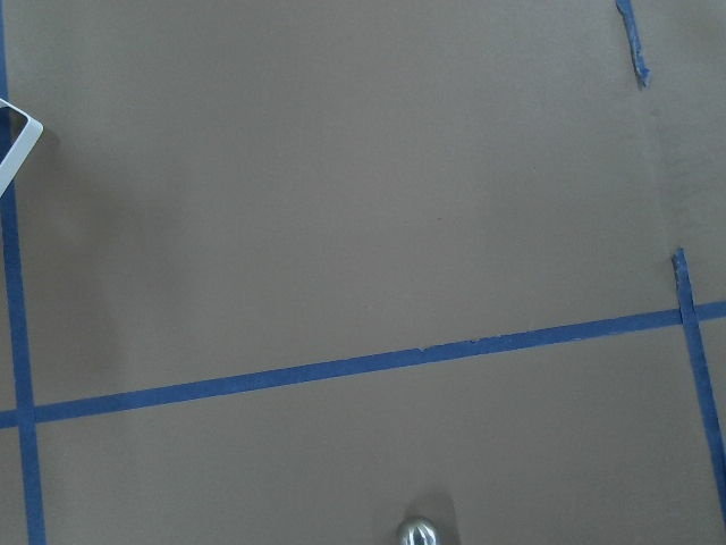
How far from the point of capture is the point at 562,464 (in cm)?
31.2

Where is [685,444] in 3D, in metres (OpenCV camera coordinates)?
(0.193, 0.101, 0.315)

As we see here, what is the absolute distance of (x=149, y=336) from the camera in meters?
0.313

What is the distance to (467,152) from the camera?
330 mm

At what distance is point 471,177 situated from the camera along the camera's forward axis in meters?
0.329

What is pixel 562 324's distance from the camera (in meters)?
0.321

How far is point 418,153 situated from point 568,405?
17.8 centimetres

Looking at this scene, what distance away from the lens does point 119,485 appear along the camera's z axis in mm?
303

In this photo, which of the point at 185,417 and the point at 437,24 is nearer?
the point at 185,417

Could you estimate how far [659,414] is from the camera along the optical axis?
31.7cm

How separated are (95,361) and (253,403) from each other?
3.78 inches

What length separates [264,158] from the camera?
0.326 meters

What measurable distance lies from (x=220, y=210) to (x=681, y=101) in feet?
0.986

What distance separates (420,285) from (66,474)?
0.765ft

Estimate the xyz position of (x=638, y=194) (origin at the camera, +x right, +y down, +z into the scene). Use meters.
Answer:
(0.172, -0.051, 0.331)

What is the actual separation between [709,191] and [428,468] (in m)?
0.247

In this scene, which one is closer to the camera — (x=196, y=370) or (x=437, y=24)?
(x=196, y=370)

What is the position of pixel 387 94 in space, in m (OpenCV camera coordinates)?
(0.015, -0.114, 0.333)

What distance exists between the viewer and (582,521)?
1.013ft

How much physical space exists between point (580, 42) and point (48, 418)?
40.0cm
